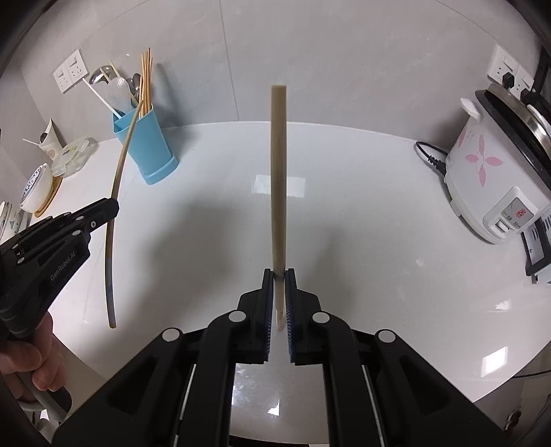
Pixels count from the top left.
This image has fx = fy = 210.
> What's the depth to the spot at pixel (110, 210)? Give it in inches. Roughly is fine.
6 inches
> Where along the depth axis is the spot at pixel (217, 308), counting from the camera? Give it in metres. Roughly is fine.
0.24 metres
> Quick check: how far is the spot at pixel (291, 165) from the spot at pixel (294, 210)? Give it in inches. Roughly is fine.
4 inches
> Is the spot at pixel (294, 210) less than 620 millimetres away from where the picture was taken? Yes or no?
Yes
